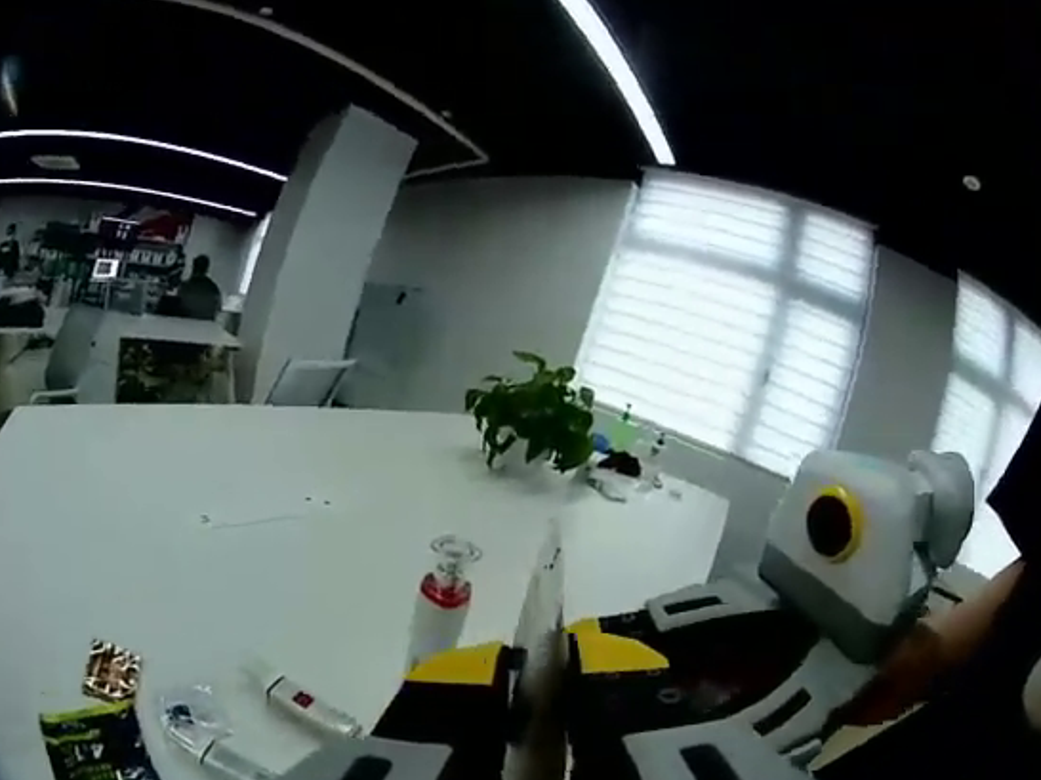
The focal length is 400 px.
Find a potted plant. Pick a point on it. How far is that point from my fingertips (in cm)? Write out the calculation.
Where the fingertips would meet: at (517, 604), depth ≈ 12.4 cm
Potted plant: at (540, 410), depth ≈ 105.2 cm
Forward = object depth - fingertip depth = 105.2 - 12.4 = 92.8 cm
Right of the fingertips ≈ 4.1 cm
Down from the fingertips ≈ -15.0 cm
Distance = √(forward² + right² + down²) = √(92.8² + 4.1² + (-15.0)²) = 94.1 cm
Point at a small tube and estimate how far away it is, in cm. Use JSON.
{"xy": [285, 693], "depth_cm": 25.0}
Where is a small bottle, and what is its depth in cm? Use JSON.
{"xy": [443, 601], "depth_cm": 31.9}
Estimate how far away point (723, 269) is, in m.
2.214
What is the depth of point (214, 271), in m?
4.583
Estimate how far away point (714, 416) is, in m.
2.314
